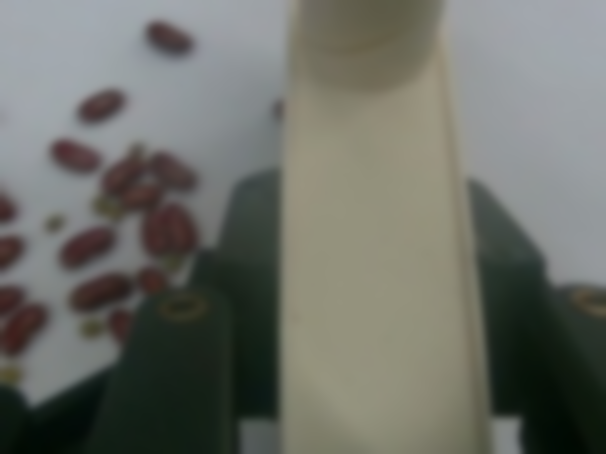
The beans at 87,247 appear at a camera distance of 159 millimeters.
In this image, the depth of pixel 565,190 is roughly 192 millimeters.
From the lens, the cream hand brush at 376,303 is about 75 millimeters away.
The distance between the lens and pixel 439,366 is 71 millimeters.
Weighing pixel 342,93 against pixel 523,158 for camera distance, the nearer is pixel 342,93.
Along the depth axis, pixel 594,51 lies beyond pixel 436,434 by 155 millimeters.
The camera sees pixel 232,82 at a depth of 194 millimeters.
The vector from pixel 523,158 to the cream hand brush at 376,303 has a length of 141 millimeters.
